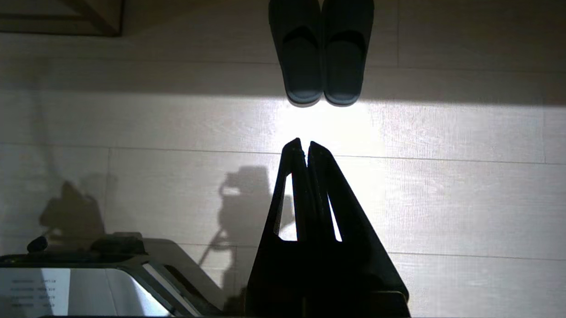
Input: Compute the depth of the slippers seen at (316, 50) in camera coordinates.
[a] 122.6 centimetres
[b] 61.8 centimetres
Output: b
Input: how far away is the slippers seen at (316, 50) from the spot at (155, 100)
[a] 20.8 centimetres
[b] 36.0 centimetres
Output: b
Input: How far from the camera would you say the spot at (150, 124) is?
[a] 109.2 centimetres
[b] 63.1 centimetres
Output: b
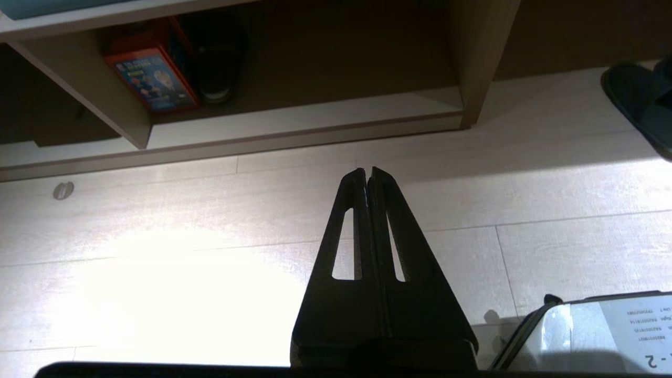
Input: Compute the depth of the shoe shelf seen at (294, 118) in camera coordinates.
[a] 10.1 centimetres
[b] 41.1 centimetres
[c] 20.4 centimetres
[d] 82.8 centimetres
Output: d
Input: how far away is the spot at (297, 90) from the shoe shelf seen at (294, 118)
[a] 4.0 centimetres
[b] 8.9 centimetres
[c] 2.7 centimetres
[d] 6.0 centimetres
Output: b
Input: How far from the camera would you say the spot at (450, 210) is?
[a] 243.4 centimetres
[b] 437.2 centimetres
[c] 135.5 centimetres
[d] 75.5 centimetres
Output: d
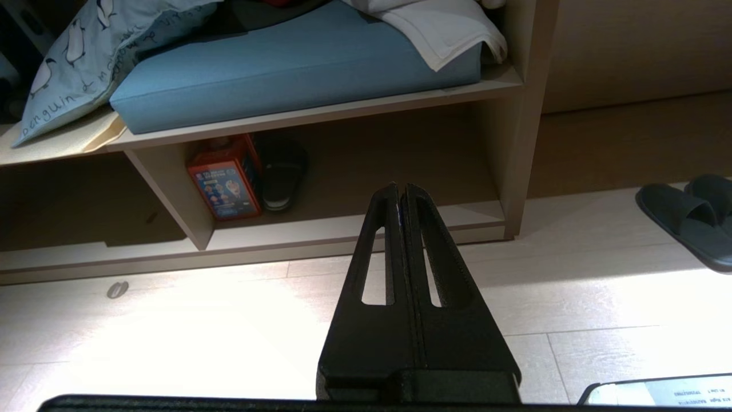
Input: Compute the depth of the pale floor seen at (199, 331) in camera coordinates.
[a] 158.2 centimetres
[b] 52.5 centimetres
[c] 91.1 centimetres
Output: c
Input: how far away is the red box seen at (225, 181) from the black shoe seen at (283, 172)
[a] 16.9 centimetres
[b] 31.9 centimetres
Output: a
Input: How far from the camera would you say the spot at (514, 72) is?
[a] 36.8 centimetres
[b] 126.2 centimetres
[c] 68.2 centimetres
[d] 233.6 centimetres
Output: c
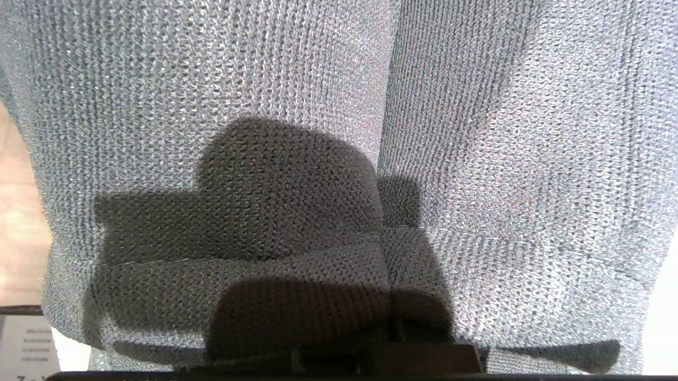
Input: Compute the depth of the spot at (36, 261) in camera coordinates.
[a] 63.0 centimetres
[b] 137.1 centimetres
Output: a
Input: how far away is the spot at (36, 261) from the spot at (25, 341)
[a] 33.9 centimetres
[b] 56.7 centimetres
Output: a
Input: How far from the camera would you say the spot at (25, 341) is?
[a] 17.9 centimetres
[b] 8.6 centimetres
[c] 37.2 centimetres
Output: c
